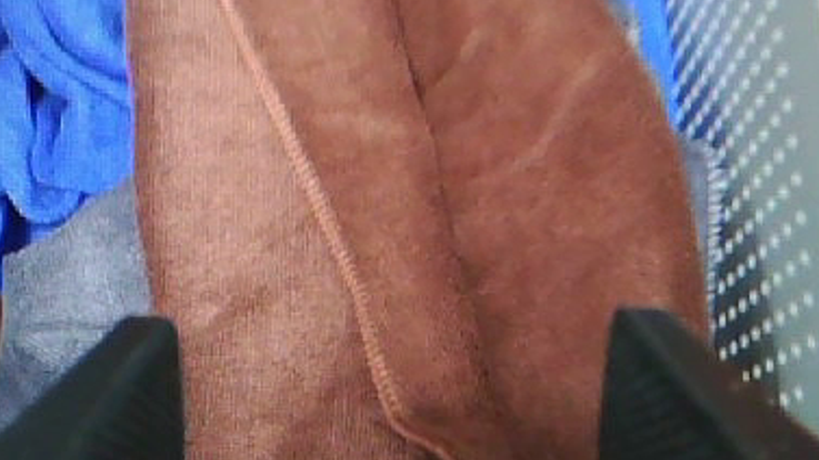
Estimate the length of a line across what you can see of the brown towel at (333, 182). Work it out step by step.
Physical span ≈ 16.0 cm
Edge pixels: (142, 223), (662, 112)
Apparent span = √((662 − 142)² + (223 − 112)²) = 532 px
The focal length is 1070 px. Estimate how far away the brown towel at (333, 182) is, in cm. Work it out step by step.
Depth = focal length × physical span ÷ apparent span = 1070 × 16.0 ÷ 532 = 32.2 cm
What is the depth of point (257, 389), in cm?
29.2
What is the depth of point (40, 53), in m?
0.359
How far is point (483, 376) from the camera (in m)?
0.289
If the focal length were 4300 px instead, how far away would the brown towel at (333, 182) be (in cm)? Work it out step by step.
Depth = focal length × physical span ÷ apparent span = 4300 × 16.0 ÷ 532 = 129.3 cm
